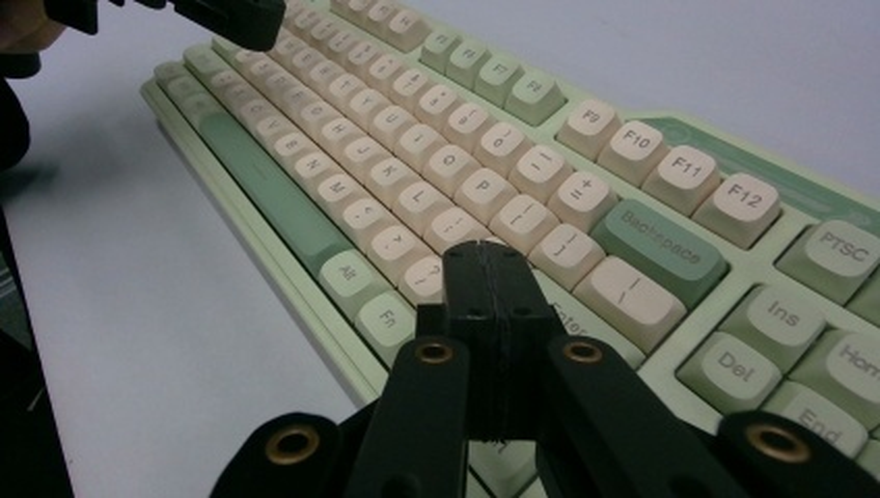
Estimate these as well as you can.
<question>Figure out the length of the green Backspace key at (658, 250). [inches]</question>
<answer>1.4 inches.</answer>
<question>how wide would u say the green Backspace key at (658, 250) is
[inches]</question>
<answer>0.7 inches.</answer>
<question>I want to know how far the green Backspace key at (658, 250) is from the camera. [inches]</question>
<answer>5.2 inches.</answer>
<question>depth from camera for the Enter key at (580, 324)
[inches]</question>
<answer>5.0 inches.</answer>
